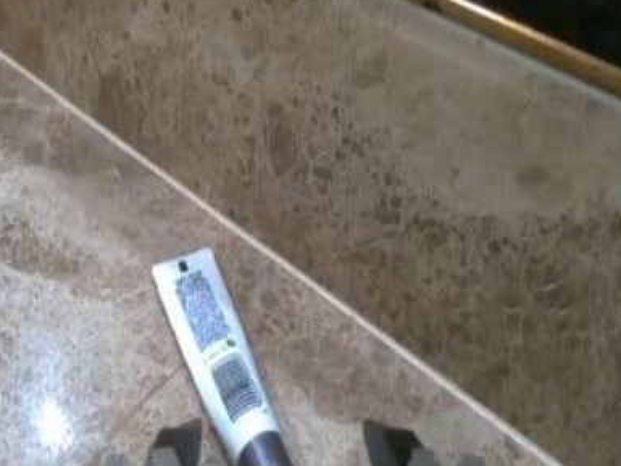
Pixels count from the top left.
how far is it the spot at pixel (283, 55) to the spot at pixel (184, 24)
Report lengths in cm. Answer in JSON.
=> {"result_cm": 6.3}
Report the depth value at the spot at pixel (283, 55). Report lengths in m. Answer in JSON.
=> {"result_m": 0.255}
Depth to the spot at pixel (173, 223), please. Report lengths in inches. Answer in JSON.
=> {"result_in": 12.0}
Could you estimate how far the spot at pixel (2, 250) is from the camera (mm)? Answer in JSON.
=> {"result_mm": 273}
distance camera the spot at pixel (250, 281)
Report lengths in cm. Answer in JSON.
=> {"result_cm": 28.7}
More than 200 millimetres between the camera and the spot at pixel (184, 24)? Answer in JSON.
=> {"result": true}
